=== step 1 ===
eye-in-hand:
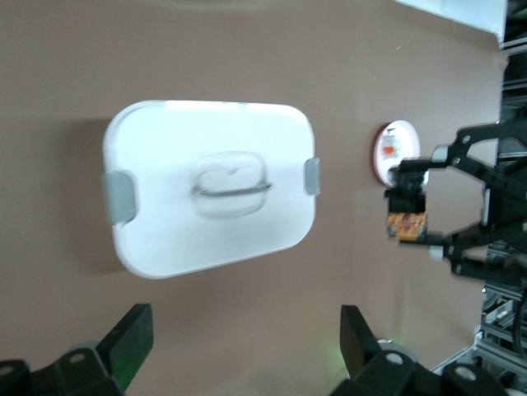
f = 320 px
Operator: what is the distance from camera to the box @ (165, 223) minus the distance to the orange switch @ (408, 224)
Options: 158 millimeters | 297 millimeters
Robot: 158 millimeters
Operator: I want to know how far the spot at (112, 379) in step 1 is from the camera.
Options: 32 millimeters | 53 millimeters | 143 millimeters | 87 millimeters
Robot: 87 millimeters
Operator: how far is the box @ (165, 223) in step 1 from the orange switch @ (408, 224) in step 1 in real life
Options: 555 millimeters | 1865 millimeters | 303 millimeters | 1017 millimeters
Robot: 303 millimeters
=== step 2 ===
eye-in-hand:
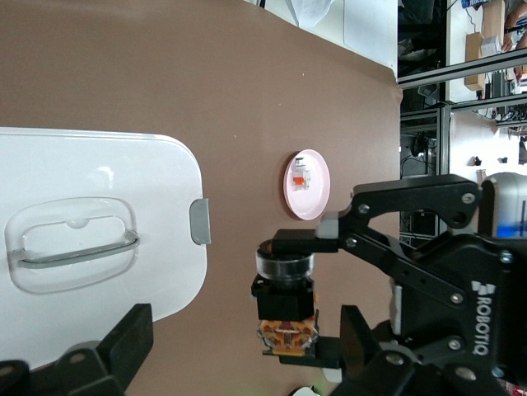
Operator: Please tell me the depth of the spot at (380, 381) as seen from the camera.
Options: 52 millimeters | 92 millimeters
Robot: 92 millimeters
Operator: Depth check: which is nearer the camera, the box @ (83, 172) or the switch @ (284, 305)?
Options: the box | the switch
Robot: the switch
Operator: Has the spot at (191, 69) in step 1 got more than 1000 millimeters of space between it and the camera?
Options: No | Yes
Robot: No
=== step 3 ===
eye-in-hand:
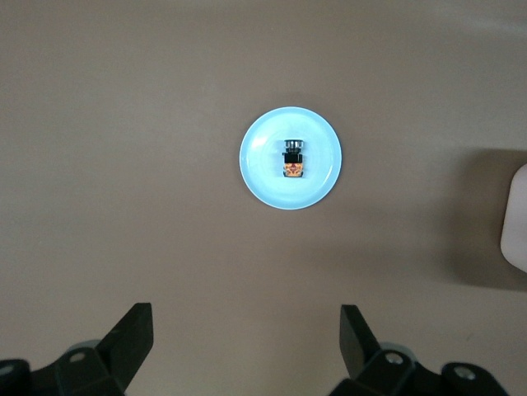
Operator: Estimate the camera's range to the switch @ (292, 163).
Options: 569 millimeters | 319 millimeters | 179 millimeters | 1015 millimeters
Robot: 569 millimeters
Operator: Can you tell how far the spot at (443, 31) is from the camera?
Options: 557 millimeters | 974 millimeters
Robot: 557 millimeters
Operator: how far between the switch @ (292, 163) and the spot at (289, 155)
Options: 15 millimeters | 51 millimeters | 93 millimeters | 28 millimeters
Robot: 15 millimeters
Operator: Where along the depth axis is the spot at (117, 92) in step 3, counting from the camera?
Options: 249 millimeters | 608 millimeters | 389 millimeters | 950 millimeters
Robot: 608 millimeters
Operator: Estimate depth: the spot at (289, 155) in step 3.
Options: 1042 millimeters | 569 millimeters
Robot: 569 millimeters
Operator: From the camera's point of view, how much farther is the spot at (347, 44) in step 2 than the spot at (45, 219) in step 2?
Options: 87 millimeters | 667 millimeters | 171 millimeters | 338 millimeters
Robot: 667 millimeters
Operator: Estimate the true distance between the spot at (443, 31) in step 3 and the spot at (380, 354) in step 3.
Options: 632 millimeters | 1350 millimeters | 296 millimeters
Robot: 632 millimeters
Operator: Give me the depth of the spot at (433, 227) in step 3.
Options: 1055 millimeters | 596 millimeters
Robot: 596 millimeters
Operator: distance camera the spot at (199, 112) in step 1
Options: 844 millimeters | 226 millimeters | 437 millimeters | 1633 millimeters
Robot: 437 millimeters
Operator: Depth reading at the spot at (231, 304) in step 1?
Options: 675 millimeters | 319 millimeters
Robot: 675 millimeters
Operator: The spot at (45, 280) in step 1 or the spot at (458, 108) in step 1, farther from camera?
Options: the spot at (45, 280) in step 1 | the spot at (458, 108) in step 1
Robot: the spot at (458, 108) in step 1
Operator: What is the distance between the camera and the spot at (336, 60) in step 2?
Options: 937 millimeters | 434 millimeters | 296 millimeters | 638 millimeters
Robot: 937 millimeters
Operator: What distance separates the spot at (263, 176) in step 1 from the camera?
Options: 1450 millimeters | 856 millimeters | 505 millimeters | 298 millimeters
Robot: 505 millimeters
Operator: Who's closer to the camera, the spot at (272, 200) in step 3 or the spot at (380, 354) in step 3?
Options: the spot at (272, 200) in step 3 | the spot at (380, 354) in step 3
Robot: the spot at (380, 354) in step 3
